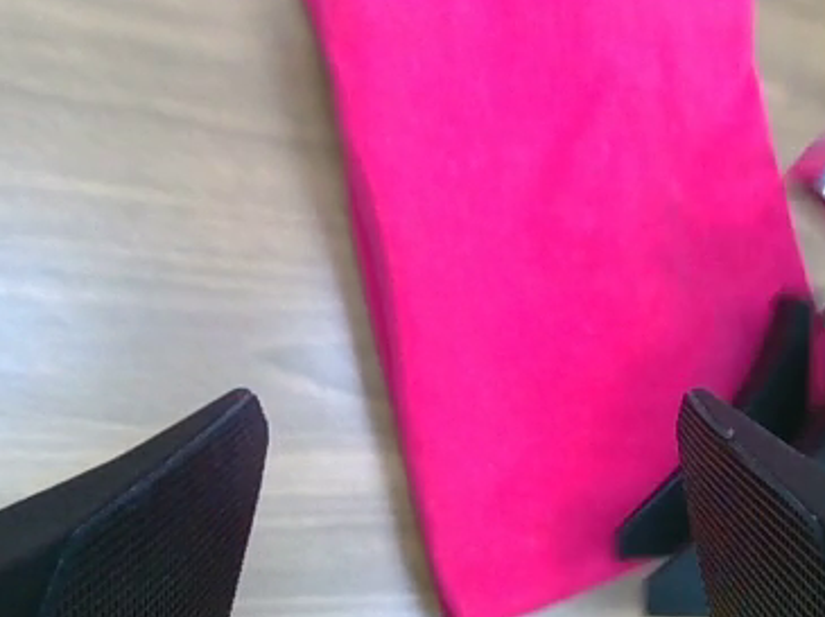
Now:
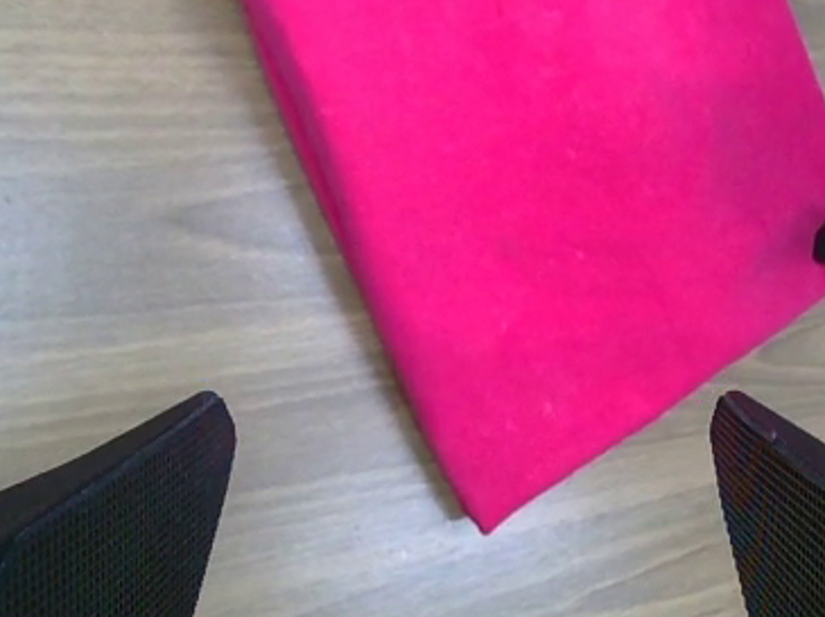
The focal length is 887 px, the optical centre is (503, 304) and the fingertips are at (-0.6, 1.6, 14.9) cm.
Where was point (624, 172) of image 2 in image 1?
[630, 349]
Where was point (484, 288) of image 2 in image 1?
[497, 426]
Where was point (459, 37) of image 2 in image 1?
[511, 217]
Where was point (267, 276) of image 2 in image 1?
[335, 413]
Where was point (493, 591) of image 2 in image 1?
out of view
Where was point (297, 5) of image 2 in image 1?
[385, 172]
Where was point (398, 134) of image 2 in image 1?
[449, 286]
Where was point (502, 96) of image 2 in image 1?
[538, 269]
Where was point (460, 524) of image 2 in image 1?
out of view
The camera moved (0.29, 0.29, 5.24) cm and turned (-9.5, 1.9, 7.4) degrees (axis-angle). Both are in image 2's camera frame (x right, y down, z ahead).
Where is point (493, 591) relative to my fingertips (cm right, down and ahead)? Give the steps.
In image 1: out of view, so can't triangulate
Estimated depth: about 28.9 cm
Right of the camera = (x - centre x) * depth / focal length = (493 - 503) * 28.9 / 887 = -0.3 cm
Down from the camera = (y - centre y) * depth / focal length = (591 - 304) * 28.9 / 887 = 9.4 cm
Offset = (right, down, depth) - fingertips = (-0.3, 9.4, 28.9) - (-0.6, 1.6, 14.9) = (0.3, 7.8, 14.0) cm
If I closed now, would that point be between the fingertips? no
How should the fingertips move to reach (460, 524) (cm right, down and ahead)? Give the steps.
In image 1: out of view, so can't triangulate
Estimated depth: about 28.4 cm
Right of the camera = (x - centre x) * depth / focal length = (460 - 503) * 28.4 / 887 = -1.4 cm
Down from the camera = (y - centre y) * depth / focal length = (524 - 304) * 28.4 / 887 = 7.0 cm
Offset = (right, down, depth) - fingertips = (-1.4, 7.0, 28.4) - (-0.6, 1.6, 14.9) = (-0.8, 5.4, 13.5) cm
If I closed now, would that point be between the fingertips? no
